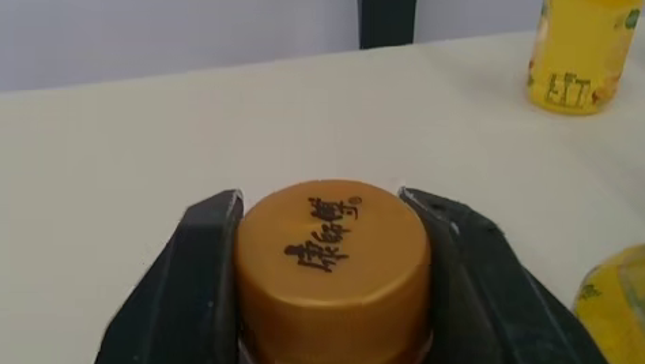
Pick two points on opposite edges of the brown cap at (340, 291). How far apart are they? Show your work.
True span ≈ 2.7 cm
Edges: (240, 291), (427, 291)
Span in the image = 427 - 240 = 187 px
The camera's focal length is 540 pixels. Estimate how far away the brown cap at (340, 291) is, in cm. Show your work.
Distance = focal length * true span / span in the image = 540 * 2.7 / 187 = 7.8 cm
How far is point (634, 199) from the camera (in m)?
0.307
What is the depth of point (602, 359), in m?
0.061
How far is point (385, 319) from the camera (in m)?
0.072
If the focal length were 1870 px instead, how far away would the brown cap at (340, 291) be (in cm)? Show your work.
Distance = focal length * true span / span in the image = 1870 * 2.7 / 187 = 27.0 cm
